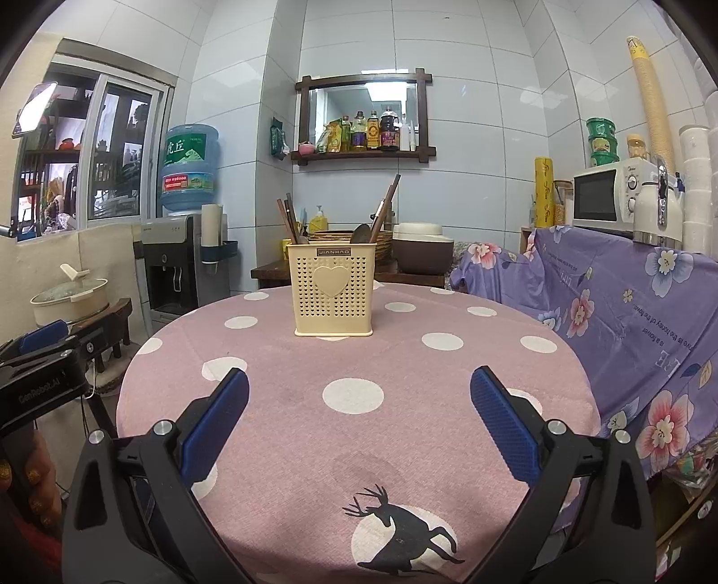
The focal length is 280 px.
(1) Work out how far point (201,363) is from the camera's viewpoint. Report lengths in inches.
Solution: That's 13.7in.
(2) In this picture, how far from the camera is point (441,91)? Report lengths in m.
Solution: Around 1.187m.
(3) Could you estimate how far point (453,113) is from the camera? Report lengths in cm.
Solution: Maybe 121.4cm.
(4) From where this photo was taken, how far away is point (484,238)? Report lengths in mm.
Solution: It's roughly 1354mm from the lens.
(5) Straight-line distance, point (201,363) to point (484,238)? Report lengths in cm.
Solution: Close to 140.6cm.
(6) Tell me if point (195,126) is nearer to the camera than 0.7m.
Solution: no
